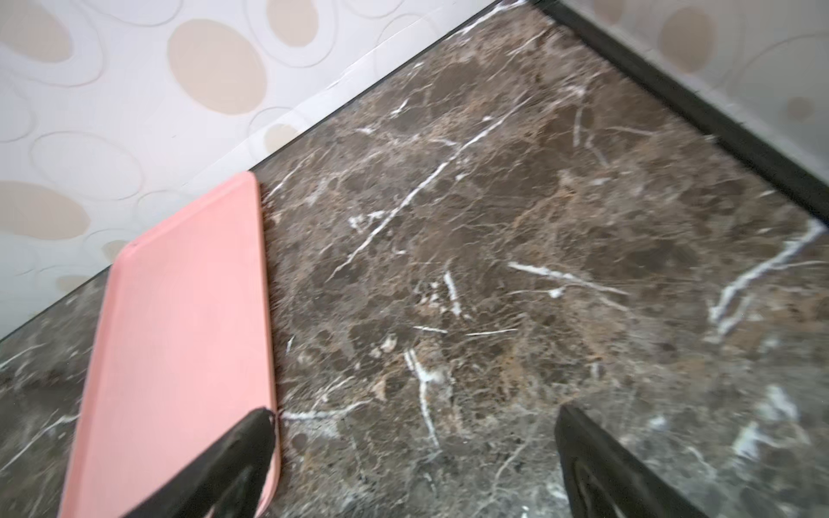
The pink tray near (179, 376) left of the gripper?
yes

How far does the camera sit from the pink tray near (179, 376)? Write numbers in words.
thirty-two centimetres

